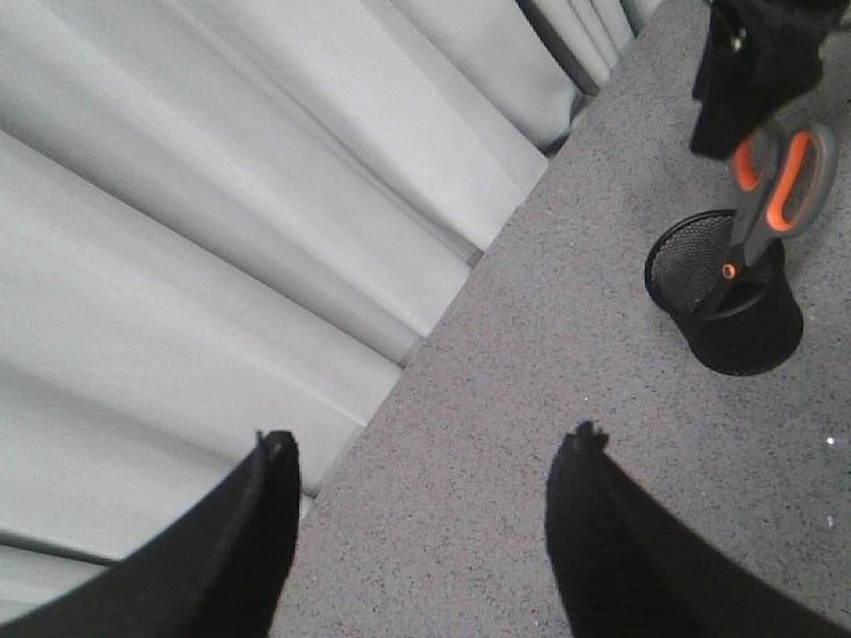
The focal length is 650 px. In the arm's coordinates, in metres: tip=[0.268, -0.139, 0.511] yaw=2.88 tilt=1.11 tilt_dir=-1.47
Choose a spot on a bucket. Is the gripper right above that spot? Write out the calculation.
Bucket: at (737, 334)
Going straight down, the gripper lands: below the picture
Gap right in the picture ≈ 0.030 m
Gap up in the picture ≈ 0.197 m
Picture right, in the arm's axes = (cos(yaw), sin(yaw)) = (cos(2.88), sin(2.88)) = (-0.966, 0.259)
Picture up, in the arm's axes = (-sin(yaw), cos(yaw)) = (-0.259, -0.966)
Move = gap right × picture right + gap up × picture up = 0.030 × (-0.966, 0.259) + 0.197 × (-0.259, -0.966) = (-0.080, -0.183) m
Goal = tip + move = (0.268, -0.139) + (-0.080, -0.183) = (0.188, -0.322) m
Distance to move = √((-0.080)² + (-0.183)²) = 0.200 m
Lined up (within 0.02 m)? 0.200 ≥ 0.02, so no
